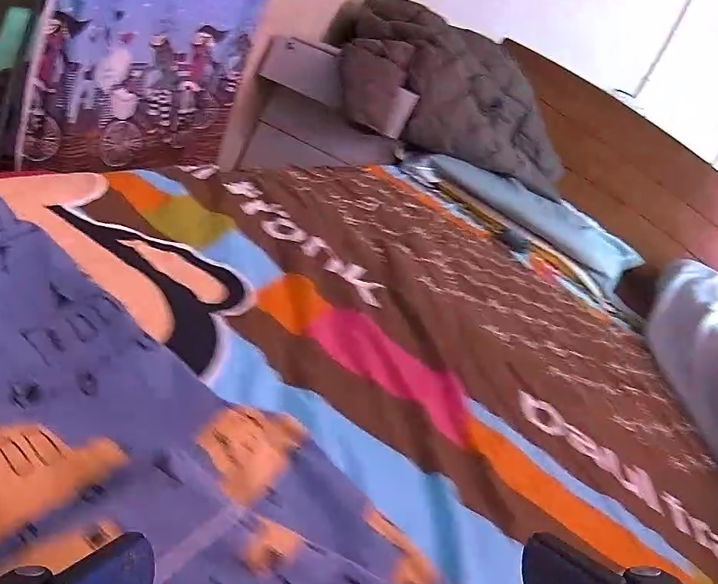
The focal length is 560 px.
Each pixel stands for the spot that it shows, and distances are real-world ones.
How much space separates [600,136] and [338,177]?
1.115 metres

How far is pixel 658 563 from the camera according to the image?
0.392 metres

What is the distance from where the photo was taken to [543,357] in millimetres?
710

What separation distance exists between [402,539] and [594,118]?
174.3 cm

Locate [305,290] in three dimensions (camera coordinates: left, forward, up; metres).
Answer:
(0.047, 0.503, 0.002)

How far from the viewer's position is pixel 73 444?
212 mm

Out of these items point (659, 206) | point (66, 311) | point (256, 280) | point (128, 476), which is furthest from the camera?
point (659, 206)

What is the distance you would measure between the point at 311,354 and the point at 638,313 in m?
1.323

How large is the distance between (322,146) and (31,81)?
0.838 metres

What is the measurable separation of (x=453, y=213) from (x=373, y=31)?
2.038ft

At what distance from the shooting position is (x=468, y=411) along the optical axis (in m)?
0.455

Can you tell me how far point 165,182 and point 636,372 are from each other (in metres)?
0.813

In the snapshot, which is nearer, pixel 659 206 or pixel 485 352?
pixel 485 352

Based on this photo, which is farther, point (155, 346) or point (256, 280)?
point (256, 280)

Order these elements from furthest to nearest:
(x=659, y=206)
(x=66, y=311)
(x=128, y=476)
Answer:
(x=659, y=206), (x=66, y=311), (x=128, y=476)

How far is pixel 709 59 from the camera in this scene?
1579 millimetres

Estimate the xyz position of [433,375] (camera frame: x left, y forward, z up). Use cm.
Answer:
(-6.3, 47.9, -6.9)

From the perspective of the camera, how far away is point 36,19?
0.734 meters

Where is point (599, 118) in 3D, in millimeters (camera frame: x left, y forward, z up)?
(-766, 1680, 585)

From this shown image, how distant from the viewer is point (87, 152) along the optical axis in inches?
36.84

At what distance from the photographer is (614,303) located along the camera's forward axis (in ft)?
4.496

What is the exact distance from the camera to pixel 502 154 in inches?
57.73
